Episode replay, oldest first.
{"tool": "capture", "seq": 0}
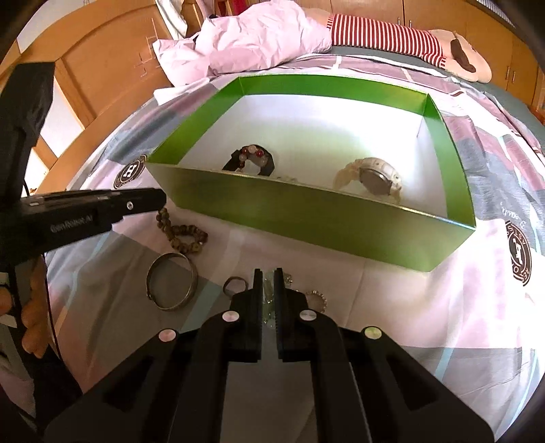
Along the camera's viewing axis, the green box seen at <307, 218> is 14.5 cm out.
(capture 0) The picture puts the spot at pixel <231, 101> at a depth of 26.9 cm.
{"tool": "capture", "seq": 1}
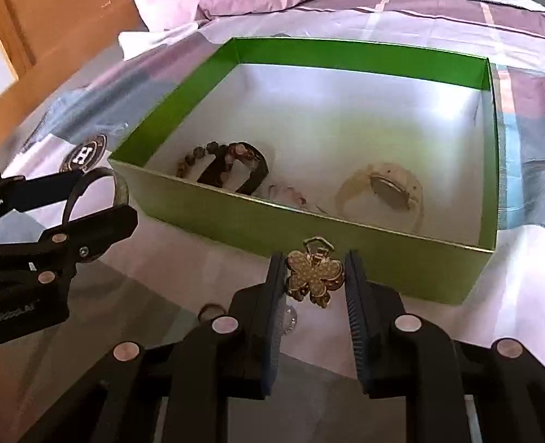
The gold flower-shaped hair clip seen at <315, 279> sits 11.9 cm from the camera.
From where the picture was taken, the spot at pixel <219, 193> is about 19.8 cm away.
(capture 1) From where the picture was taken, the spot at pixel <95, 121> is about 43.4 cm away.
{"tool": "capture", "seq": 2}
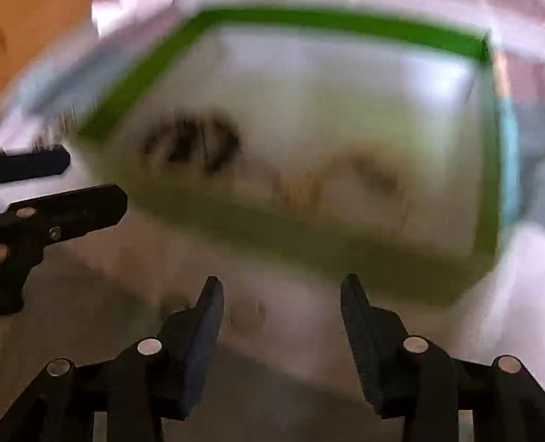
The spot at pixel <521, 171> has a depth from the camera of 19.8 cm.
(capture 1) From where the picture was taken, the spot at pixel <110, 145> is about 38.5 cm away.
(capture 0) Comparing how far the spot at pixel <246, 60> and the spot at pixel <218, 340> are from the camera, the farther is the spot at pixel <246, 60>.
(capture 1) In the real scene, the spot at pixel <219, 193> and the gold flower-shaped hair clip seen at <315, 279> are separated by 9.8 cm, point to point.
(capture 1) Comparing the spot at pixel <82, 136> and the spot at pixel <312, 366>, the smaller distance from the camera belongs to the spot at pixel <312, 366>.
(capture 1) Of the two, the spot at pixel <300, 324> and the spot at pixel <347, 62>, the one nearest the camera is the spot at pixel <300, 324>.
